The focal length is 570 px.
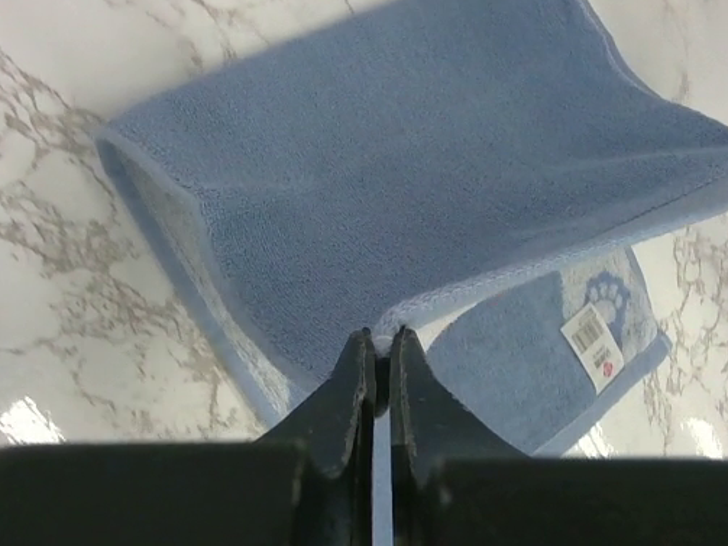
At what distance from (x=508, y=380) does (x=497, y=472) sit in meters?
0.288

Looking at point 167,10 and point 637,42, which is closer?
point 167,10

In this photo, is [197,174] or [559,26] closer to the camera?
[197,174]

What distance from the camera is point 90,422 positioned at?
23.1cm

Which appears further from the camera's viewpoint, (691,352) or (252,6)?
(691,352)

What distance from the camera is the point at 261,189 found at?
9.88 inches

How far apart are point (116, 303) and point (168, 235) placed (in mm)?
35

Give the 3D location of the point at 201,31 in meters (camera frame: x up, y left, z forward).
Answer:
(0.107, 0.072, 0.253)

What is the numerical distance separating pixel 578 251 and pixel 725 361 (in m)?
0.286

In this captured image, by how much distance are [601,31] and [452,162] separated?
5.46 inches

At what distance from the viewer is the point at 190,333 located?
24.8 centimetres

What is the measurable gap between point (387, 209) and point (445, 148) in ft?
0.160

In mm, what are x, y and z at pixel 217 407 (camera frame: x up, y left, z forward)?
(-59, 64, 251)

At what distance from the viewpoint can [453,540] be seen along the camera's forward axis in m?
0.032

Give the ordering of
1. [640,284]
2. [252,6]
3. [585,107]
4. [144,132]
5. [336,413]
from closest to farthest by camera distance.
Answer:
[336,413], [144,132], [252,6], [585,107], [640,284]

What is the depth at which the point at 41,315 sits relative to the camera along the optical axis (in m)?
0.225

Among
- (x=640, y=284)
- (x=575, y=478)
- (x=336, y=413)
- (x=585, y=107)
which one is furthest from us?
(x=640, y=284)

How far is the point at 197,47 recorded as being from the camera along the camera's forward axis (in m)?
0.252

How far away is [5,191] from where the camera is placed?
22.2 centimetres

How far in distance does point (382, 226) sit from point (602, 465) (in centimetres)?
22.2

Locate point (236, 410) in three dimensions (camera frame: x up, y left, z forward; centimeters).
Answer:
(-6.1, 5.6, 25.5)

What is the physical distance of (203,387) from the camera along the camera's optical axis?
24.9cm

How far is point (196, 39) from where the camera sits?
0.252 metres
